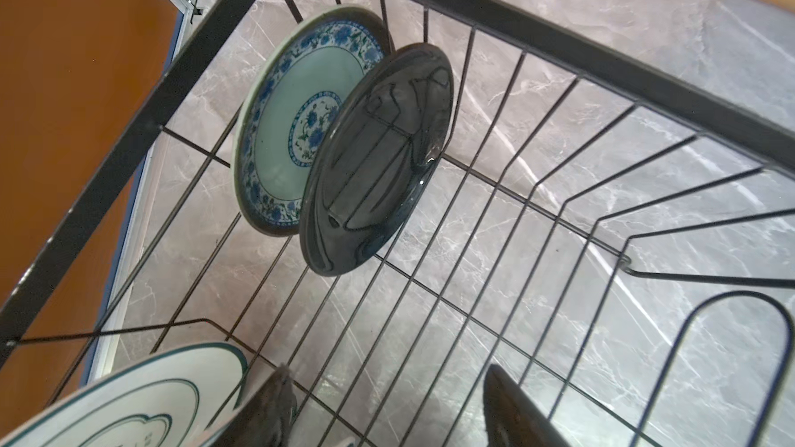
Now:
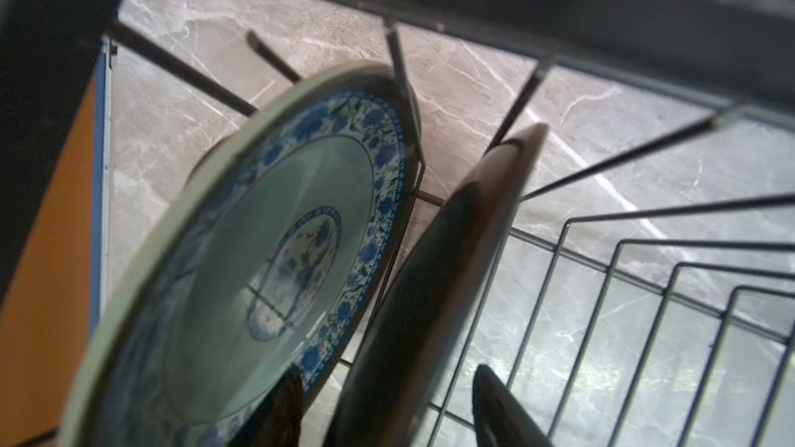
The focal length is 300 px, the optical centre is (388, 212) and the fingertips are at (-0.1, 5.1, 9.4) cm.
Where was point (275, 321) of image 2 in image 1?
[302, 157]
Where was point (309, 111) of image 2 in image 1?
[343, 25]
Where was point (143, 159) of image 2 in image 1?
[206, 83]
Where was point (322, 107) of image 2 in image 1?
[349, 28]
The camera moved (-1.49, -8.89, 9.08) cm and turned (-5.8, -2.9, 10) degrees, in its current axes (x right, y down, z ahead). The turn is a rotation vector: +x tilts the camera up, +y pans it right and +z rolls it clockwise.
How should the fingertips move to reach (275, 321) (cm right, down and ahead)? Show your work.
Match in image 1: (302, 157)
Lens distortion: small
With the camera's turn undone = (302, 157) rotated by (5.8, 2.9, -10) degrees = (306, 141)
Shift in y = 141 - 321 = -180 px
Pixels from centre = 141 - 212 = -71 px
Depth = (focal length × move down - pixels from centre × move ahead) / shift = (300 × (-8.89) - (-71) × 9.08) / (-180) = (-2667 - (-644.68)) / (-180) = -2022.32 / (-180) = 11.2 cm
Right of the camera ≈ -4.2 cm
Down from the camera ≈ 3.8 cm
From the fingertips = (right, down, depth) - fingertips = (-4.2, 3.8, 11.2) - (-0.1, 5.1, 9.4) = (-4.1, -1.3, 1.8) cm
Would the fingertips close on that exact spot? no
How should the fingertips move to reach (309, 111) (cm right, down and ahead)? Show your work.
Match in image 1: (343, 25)
Lens distortion: small, but non-square pixels can throw off triangulation
Depth by eye ≈ 7.7 cm
Right of the camera ≈ -2.0 cm
Down from the camera ≈ -2.4 cm
From the fingertips = (right, down, depth) - fingertips = (-2.0, -2.4, 7.7) - (-0.1, 5.1, 9.4) = (-1.9, -7.5, -1.7) cm
Would the fingertips close on that exact spot? no
